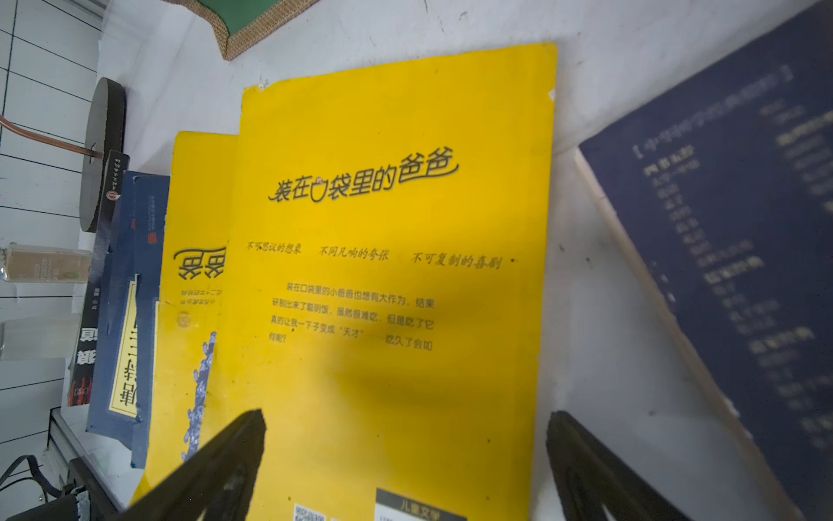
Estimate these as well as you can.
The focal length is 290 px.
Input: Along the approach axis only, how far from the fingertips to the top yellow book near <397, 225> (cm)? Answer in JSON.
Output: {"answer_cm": 4.1}
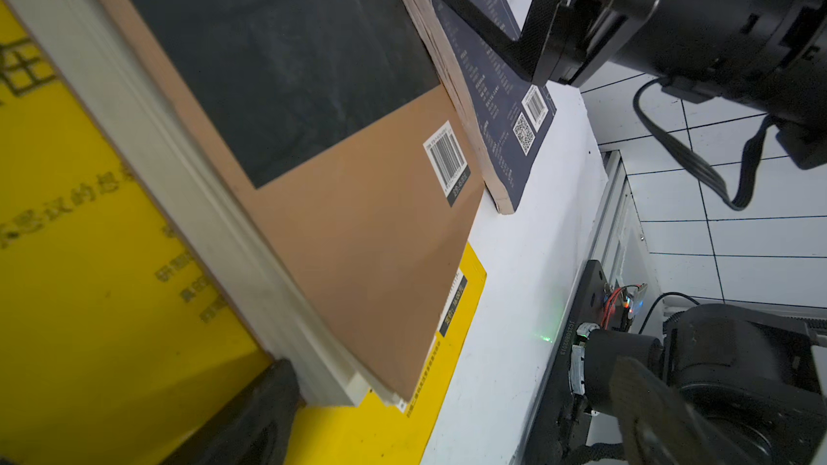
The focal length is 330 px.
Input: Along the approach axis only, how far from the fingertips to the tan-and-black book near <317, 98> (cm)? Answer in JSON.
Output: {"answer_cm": 4.2}
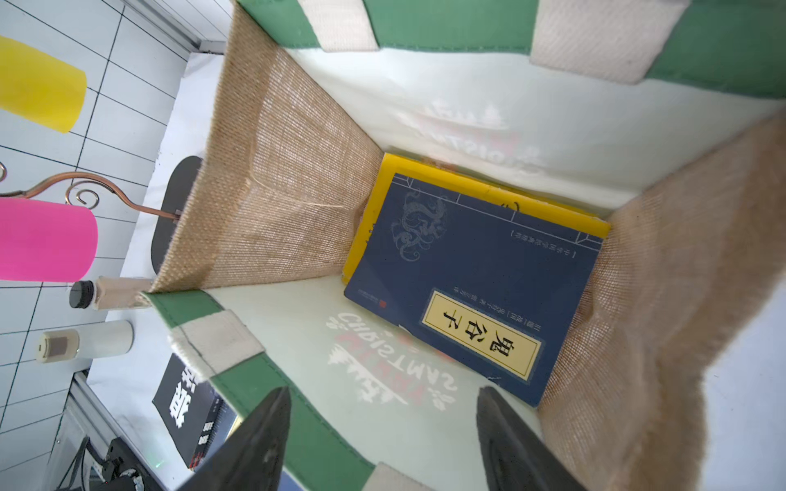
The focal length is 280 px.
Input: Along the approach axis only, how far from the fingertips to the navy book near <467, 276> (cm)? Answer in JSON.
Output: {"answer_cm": 14.9}
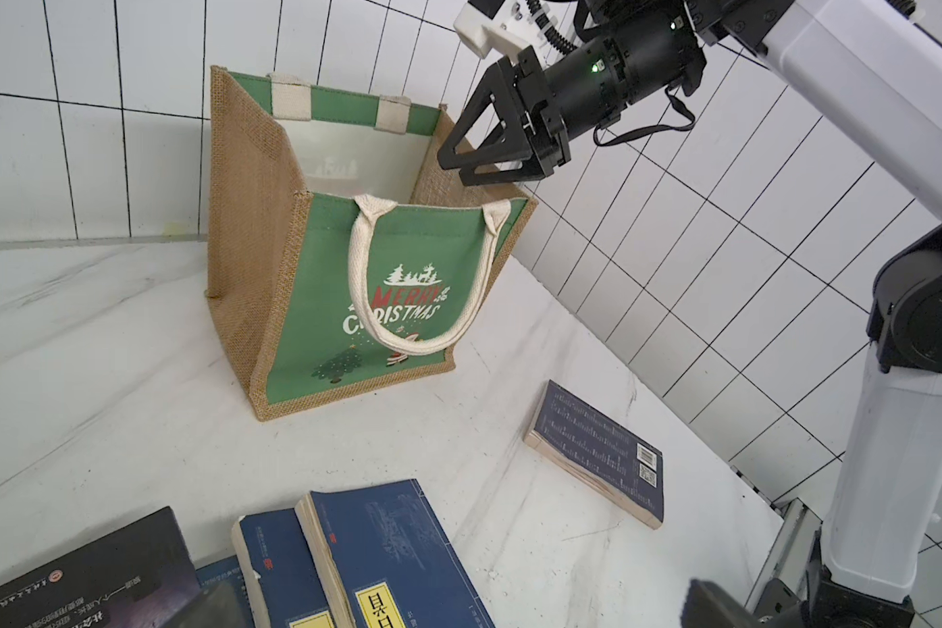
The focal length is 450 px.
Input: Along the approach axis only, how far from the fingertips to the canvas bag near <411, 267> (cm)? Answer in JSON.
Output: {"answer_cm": 32.5}
